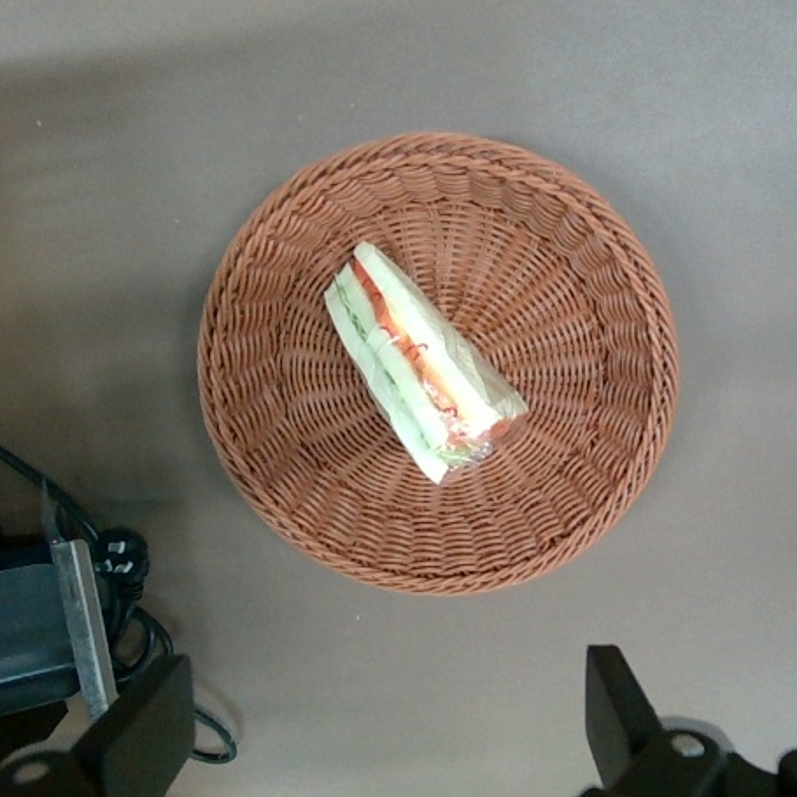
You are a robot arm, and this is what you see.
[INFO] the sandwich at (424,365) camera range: 367 mm
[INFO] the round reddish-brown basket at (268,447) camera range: 450 mm
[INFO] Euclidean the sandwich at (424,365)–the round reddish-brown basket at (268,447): 147 mm
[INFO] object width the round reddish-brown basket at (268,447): 289 mm
